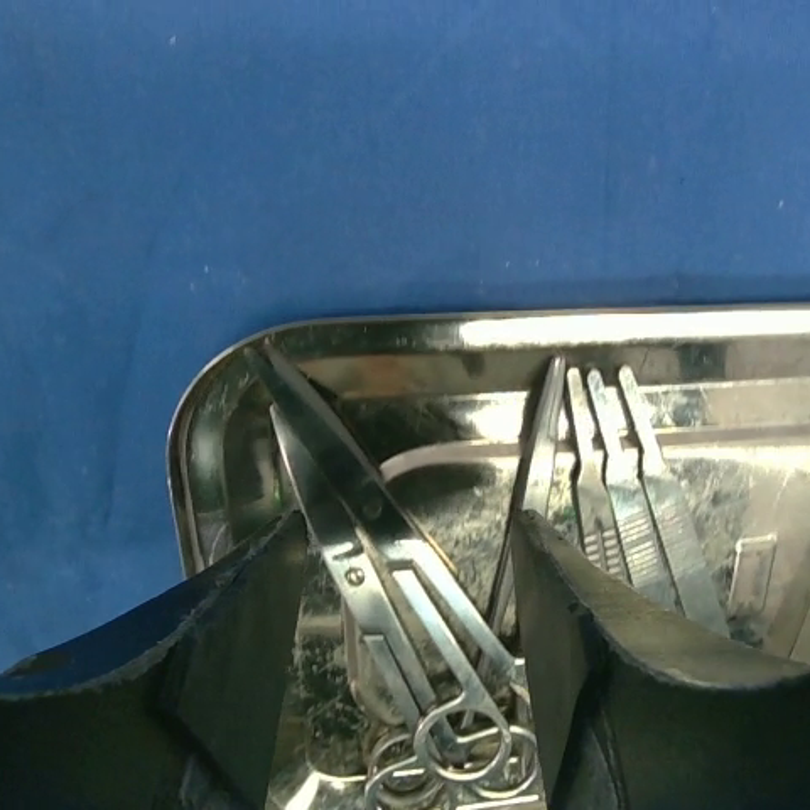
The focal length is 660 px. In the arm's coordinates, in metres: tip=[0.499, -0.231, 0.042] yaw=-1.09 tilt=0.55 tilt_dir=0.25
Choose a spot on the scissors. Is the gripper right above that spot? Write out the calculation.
Scissors: pixel (388, 572)
Going straight down, the gripper lands at: (403, 491)
Gap right in the picture ≈ -0.004 m
Gap up in the picture ≈ -0.021 m
Picture right, in the arm's axes = (cos(yaw), sin(yaw)) = (cos(-1.09), sin(-1.09)) = (0.462, -0.887)
Picture up, in the arm's axes = (-sin(yaw), cos(yaw)) = (0.887, 0.462)
Move = gap right · picture right + gap up · picture up = -0.004 · (0.462, -0.887) + (-0.021) · (0.887, 0.462) = (-0.020, -0.006) m
Target = tip + move = (0.499, -0.231) + (-0.020, -0.006) = (0.479, -0.237) m
Length of the move = √((-0.020)² + (-0.006)²) = 0.021 m
Lined up (within 0.02 m)? 0.021 ≥ 0.02, so no
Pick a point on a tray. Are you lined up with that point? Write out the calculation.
Tray: pixel (778, 400)
Going straight down, the gripper lands at: (403, 491)
Gap right in the picture ≈ 0.097 m
Gap up in the picture ≈ 0.020 m
Picture right, in the arm's axes = (cos(yaw), sin(yaw)) = (cos(-1.09), sin(-1.09)) = (0.462, -0.887)
Picture up, in the arm's axes = (-sin(yaw), cos(yaw)) = (0.887, 0.462)
Move = gap right · picture right + gap up · picture up = 0.097 · (0.462, -0.887) + 0.020 · (0.887, 0.462) = (0.063, -0.077) m
Target = tip + move = (0.499, -0.231) + (0.063, -0.077) = (0.562, -0.308) m
Length of the move = √(0.063² + (-0.077)²) = 0.099 m
Lined up (within 0.02 m)? 0.099 ≥ 0.02, so no
